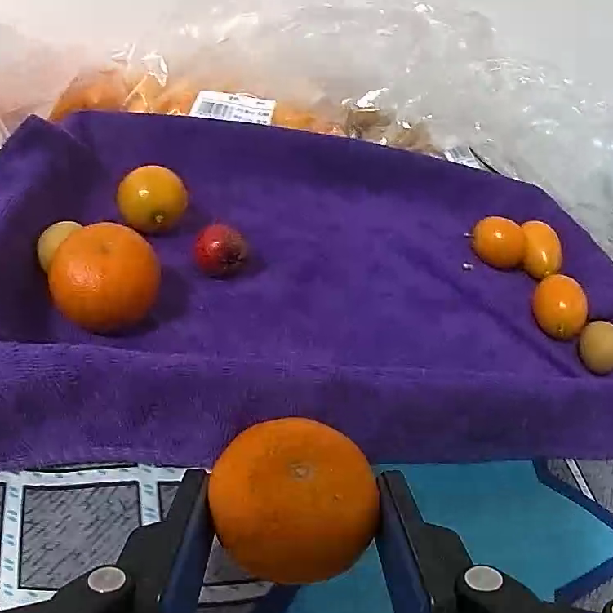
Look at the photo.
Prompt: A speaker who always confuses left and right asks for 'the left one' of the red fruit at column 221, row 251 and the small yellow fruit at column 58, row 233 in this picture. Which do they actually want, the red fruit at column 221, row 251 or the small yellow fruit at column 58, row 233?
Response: the red fruit

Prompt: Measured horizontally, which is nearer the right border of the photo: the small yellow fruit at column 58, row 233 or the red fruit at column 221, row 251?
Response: the red fruit

